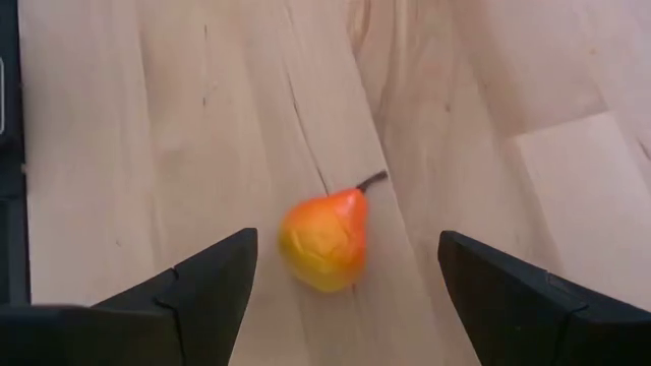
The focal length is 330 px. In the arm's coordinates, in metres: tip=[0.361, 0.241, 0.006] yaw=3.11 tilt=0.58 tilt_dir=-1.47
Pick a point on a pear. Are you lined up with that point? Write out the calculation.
Pear: at (326, 241)
Where the gripper would land: (354, 240)
Offset right in the image: about -0.009 m
Offset up in the image: about 0.000 m
Image right, in the arm's axes = (cos(yaw), sin(yaw)) = (cos(3.11), sin(3.11)) = (-1.000, 0.032)
Image up, in the arm's axes = (-sin(yaw), cos(yaw)) = (-0.032, -1.000)
Move = offset right * image right + offset up * image up = -0.009 * (-1.000, 0.032) + 0.000 * (-0.032, -1.000) = (0.009, 0.000) m
Goal = tip + move = (0.361, 0.241) + (0.009, 0.000) = (0.370, 0.241) m
Length of the move = sqrt(0.009^2 + 0.000^2) = 0.009 m
Lined up (within 0.02 m)? 0.009 < 0.02, so yes
